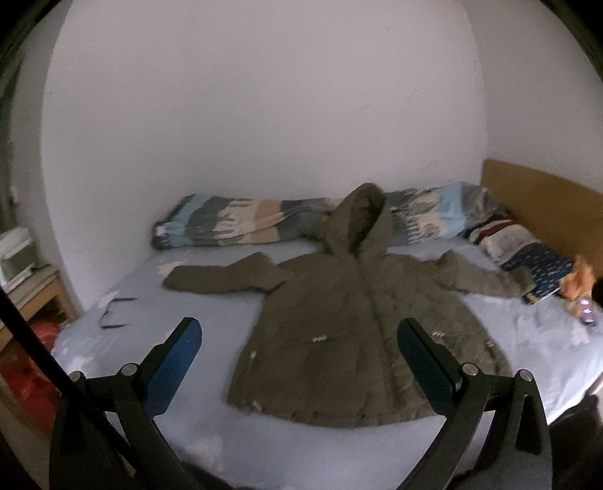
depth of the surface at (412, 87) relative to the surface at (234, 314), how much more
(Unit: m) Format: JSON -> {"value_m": 0.430}
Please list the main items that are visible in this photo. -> Hooded jacket, bed, rolled blanket, pillow, gripper fingers
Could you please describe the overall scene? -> The scene shows a bedroom with plain, pale walls and a bed covered with a light bluish sheet. A garment is spread out flat with its sleeves extended, and patterned bedding lies along the far side. Dark gripper fingers with blue inner surfaces are visible in the foreground.
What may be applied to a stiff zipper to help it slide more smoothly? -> Candle wax or graphite
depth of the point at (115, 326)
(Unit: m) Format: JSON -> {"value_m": 0.526}
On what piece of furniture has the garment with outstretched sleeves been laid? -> The garment has been laid on the bed.
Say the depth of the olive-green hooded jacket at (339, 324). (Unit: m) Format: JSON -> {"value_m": 0.474}
